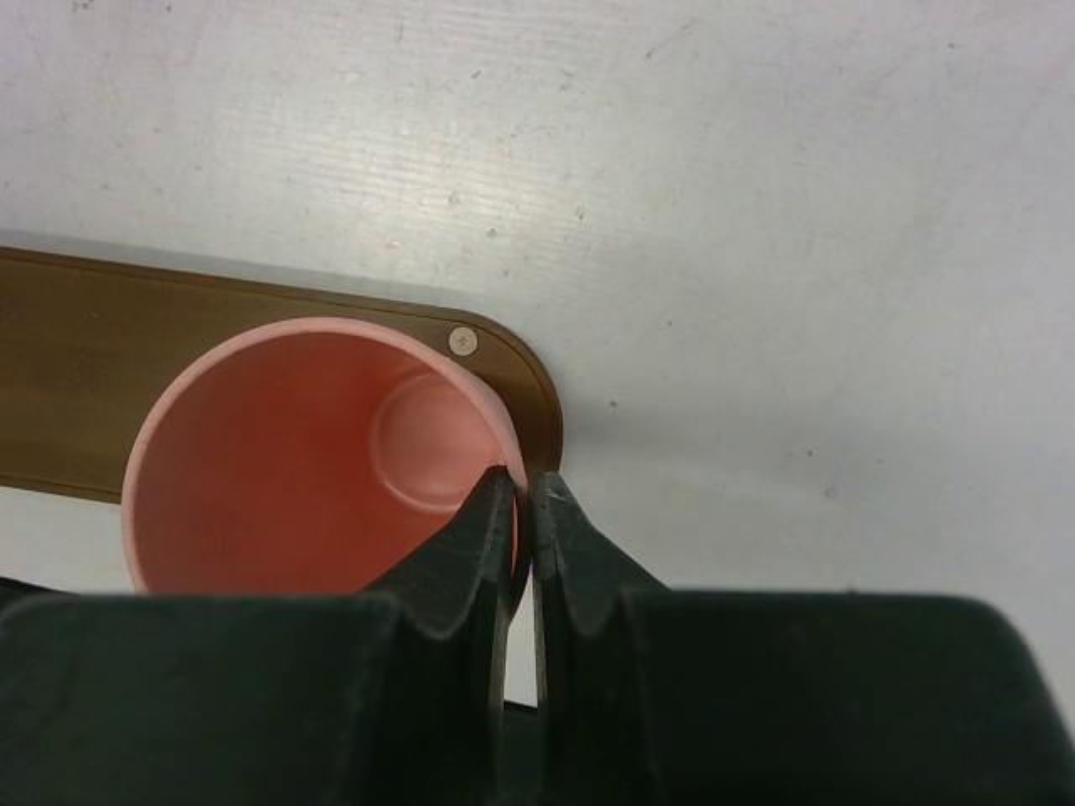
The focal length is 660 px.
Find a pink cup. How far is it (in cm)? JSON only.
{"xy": [314, 445], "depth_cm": 20.5}
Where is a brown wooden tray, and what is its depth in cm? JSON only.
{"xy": [98, 334], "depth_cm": 26.9}
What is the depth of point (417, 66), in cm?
27.2
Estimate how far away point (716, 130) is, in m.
0.268
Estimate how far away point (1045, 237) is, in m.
0.266
